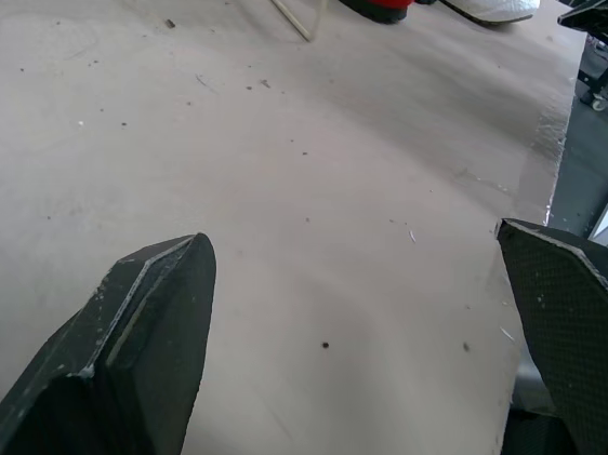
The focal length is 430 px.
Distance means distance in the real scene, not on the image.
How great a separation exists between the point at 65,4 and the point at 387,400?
23.8cm

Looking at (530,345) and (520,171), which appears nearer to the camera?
(530,345)

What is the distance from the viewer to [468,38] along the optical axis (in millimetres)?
387

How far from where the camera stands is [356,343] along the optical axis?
134mm

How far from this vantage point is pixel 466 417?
127mm

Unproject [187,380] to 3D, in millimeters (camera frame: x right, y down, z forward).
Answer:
(-20, 27, 76)

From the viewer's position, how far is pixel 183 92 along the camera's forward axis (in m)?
0.20

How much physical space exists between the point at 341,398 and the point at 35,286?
88mm

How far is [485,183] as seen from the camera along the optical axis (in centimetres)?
22.2

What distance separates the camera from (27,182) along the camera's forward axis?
0.452 ft

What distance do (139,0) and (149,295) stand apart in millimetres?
235

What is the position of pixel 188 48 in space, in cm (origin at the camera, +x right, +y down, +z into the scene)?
(-6.0, -9.4, 22.3)

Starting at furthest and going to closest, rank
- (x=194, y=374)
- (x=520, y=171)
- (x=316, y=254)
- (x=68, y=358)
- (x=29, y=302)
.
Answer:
1. (x=520, y=171)
2. (x=316, y=254)
3. (x=29, y=302)
4. (x=194, y=374)
5. (x=68, y=358)

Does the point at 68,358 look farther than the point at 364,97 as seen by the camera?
No

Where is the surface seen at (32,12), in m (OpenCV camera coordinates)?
(-0.129, -0.102, 0.202)

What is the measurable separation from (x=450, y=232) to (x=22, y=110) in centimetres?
17.6

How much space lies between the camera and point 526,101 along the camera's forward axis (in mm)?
317

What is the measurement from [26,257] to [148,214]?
0.04 metres

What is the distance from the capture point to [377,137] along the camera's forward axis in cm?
22.2

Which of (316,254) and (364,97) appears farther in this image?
(364,97)

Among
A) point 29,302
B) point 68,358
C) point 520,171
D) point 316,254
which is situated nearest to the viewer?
point 68,358

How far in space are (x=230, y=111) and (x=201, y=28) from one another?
8.0 centimetres

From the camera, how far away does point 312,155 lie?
194 mm
